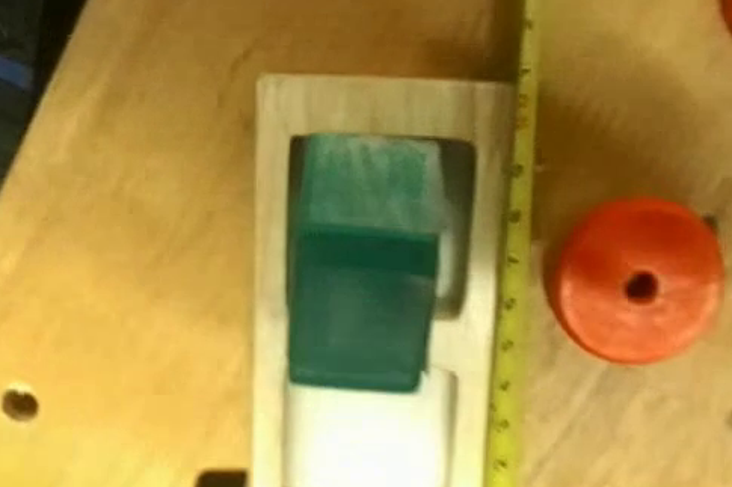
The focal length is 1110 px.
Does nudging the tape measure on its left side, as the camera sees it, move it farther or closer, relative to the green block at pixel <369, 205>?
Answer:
farther
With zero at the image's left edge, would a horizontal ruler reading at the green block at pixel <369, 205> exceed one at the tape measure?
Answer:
no
